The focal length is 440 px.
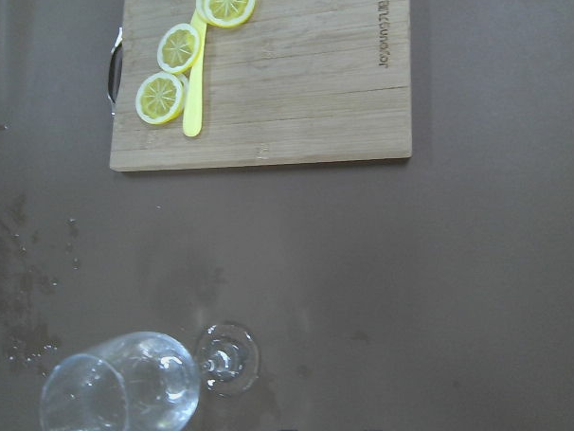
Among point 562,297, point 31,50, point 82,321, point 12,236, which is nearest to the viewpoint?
point 562,297

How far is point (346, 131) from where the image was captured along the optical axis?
42.1 centimetres

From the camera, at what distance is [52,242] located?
52.6cm

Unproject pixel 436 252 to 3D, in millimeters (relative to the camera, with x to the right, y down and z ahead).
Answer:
(135, 33, 393)

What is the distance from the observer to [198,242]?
467 mm

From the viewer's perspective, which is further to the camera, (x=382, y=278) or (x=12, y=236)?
(x=12, y=236)

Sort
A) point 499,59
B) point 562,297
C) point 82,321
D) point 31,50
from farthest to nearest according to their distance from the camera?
point 31,50 > point 82,321 > point 499,59 > point 562,297

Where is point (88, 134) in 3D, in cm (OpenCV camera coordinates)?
(-24.1, -9.8, 53.5)

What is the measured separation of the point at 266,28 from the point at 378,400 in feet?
1.258

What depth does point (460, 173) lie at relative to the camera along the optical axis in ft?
1.303

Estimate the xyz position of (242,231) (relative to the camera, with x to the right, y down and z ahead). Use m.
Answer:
(-0.045, 0.017, 0.453)

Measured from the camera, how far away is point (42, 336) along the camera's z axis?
0.510 m

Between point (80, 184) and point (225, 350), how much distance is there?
0.269m

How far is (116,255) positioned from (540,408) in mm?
438

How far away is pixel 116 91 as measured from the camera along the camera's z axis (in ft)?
1.744

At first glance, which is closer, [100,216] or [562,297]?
[562,297]

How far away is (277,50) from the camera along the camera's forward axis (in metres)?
0.455

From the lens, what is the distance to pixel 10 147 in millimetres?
571

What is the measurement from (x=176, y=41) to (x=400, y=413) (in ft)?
1.443

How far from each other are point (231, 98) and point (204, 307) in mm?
221

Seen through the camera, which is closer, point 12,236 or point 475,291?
point 475,291

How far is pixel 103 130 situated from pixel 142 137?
7.3cm

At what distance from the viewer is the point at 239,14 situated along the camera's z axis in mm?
467
